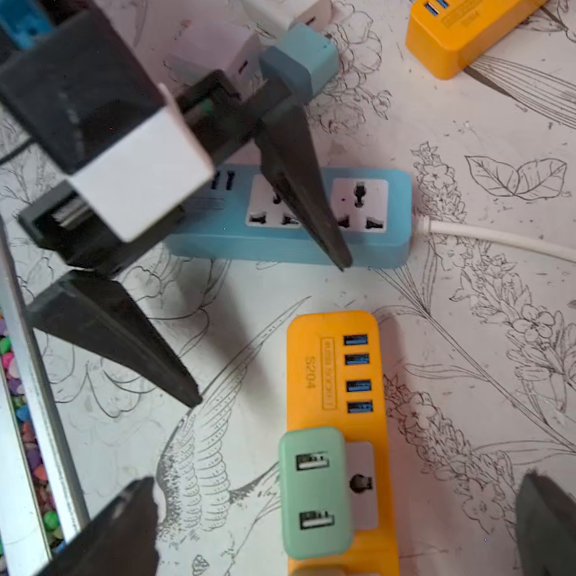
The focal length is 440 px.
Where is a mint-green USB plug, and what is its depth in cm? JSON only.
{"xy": [316, 504], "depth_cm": 16.1}
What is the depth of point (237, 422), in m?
0.247
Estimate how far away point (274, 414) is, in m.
0.247
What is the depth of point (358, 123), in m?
0.321
